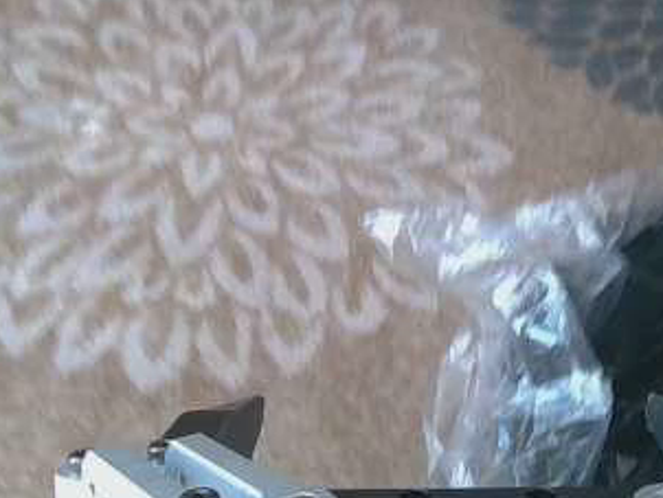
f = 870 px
Input: How much distance separates the camera from the surface at column 523, row 284?
Output: roughly 0.244 m
Input: How much is the distance from the surface at column 132, row 143 to the surface at column 183, row 327?
Output: roughly 0.167 m
Input: Please report the distance between the lens and the surface at column 648, row 97.
Output: roughly 0.719 m
